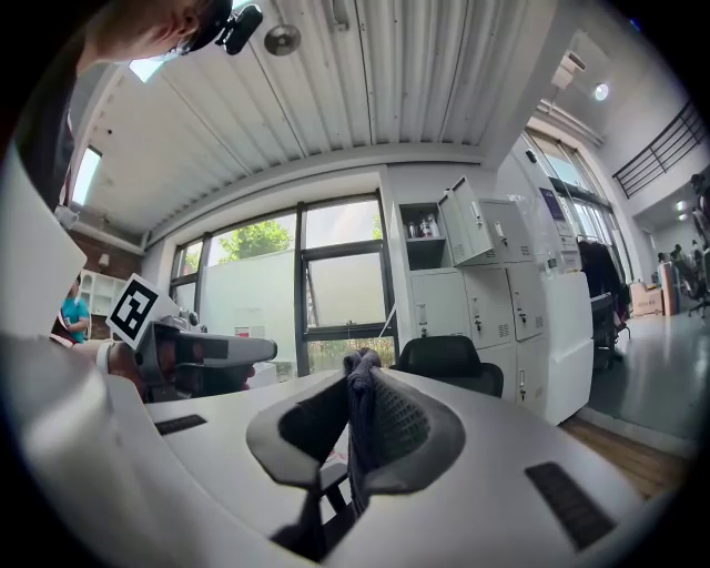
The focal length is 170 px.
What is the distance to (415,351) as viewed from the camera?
2.421 ft

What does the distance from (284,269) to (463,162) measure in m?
2.43

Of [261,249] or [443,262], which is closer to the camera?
[443,262]

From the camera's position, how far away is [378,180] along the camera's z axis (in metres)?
1.70

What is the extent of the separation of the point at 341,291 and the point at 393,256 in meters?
0.72

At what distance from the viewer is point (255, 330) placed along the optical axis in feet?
3.93

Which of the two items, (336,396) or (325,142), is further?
(325,142)

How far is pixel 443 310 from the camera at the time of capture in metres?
0.82

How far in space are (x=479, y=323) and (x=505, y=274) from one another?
0.35m

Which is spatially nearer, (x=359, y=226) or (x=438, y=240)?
(x=438, y=240)

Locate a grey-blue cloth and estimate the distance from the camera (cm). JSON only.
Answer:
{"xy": [357, 391], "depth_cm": 9.1}

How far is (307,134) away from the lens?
1.35 metres

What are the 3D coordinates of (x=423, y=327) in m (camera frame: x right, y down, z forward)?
(0.327, 0.211, 0.819)

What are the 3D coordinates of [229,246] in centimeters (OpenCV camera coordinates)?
(-184.7, -56.4, 202.6)

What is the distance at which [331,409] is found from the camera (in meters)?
0.08

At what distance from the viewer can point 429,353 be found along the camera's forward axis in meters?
0.70

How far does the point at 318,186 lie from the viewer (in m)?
1.72

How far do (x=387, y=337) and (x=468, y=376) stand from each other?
1.01m
